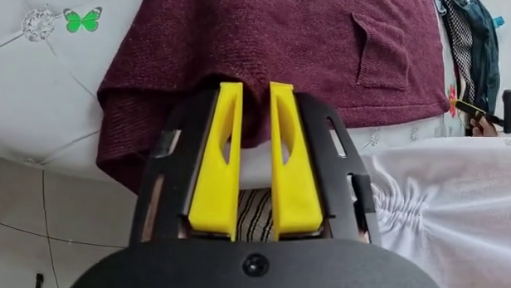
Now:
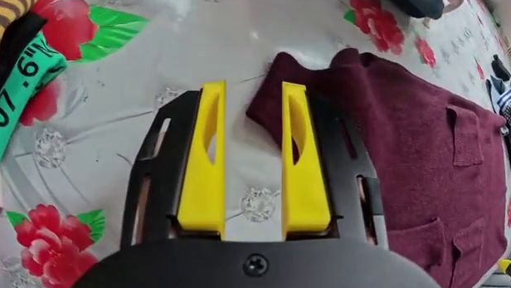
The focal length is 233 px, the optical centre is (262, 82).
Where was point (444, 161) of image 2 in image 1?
out of view
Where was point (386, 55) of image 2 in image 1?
out of view
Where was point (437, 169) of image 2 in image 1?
out of view
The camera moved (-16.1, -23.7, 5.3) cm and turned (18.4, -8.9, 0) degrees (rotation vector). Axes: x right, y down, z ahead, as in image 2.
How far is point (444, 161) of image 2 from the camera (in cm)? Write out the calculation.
Match in image 1: out of view, so can't triangulate
Depth ≈ 33.3 cm
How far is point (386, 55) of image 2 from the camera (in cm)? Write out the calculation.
Match in image 1: out of view, so can't triangulate
Depth ≈ 38.0 cm
